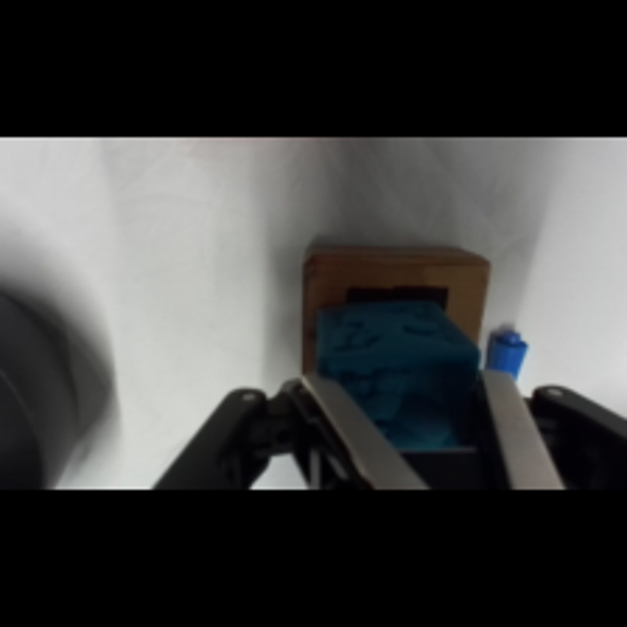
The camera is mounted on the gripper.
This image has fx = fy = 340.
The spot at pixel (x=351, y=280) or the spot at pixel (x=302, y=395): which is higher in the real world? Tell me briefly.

It's the spot at pixel (x=302, y=395).

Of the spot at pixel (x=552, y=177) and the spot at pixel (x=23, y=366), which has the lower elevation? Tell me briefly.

It's the spot at pixel (x=552, y=177).

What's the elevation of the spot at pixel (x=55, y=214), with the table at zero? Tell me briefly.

Its height is 0 mm.

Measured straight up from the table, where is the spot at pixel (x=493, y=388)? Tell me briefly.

It's 101 mm up.

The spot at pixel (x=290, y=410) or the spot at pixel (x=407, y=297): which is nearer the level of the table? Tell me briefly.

It's the spot at pixel (x=407, y=297).

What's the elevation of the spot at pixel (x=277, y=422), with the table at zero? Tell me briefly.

It's 99 mm up.

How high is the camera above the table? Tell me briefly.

The camera is at 193 mm.

